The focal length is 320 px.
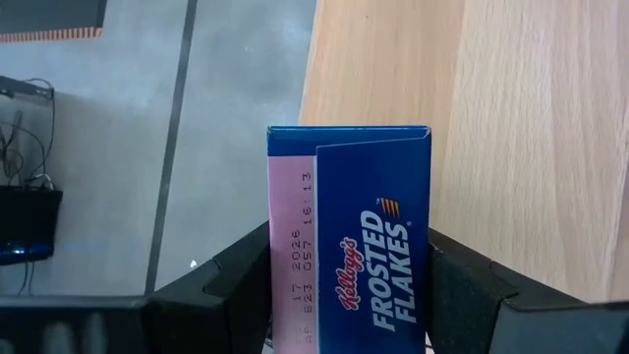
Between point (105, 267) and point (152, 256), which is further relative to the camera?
point (105, 267)

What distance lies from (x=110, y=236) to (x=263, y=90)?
4.277 ft

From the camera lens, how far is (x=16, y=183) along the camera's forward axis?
236.3cm

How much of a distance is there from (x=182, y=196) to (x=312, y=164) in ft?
5.687

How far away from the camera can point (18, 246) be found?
201.1cm

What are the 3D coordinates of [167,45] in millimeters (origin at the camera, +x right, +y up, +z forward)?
(-843, 758, 1787)

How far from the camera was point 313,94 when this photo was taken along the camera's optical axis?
23.5cm

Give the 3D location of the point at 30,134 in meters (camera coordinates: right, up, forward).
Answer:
(-2.110, 0.337, 2.326)

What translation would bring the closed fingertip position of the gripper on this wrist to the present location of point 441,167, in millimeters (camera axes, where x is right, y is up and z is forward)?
(67, 27, 86)

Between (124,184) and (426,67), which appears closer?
(426,67)

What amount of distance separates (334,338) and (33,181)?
300.8 centimetres

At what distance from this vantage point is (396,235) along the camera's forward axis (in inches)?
3.09

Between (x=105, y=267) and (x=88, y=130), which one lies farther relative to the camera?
(x=88, y=130)

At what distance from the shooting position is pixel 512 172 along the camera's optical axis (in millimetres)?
180

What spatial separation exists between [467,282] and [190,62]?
6.233 feet

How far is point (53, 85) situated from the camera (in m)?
2.270

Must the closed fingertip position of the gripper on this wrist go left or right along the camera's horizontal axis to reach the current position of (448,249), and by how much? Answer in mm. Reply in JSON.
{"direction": "right", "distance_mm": 24}

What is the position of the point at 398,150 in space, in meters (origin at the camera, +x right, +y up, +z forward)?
(0.019, 0.007, 0.075)

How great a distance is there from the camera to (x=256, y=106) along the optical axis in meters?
1.506

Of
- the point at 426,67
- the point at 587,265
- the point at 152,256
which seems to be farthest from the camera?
the point at 152,256

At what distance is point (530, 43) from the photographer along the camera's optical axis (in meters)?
0.180

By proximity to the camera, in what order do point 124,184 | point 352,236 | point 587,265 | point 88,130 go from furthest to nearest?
point 88,130, point 124,184, point 587,265, point 352,236

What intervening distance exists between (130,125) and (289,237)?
213.0cm

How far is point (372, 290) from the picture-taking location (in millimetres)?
80

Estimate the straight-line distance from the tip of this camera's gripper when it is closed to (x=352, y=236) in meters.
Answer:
0.031

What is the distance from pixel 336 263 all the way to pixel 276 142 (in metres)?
0.034

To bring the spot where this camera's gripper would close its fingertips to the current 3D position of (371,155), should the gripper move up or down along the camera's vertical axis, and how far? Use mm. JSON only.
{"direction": "up", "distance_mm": 25}
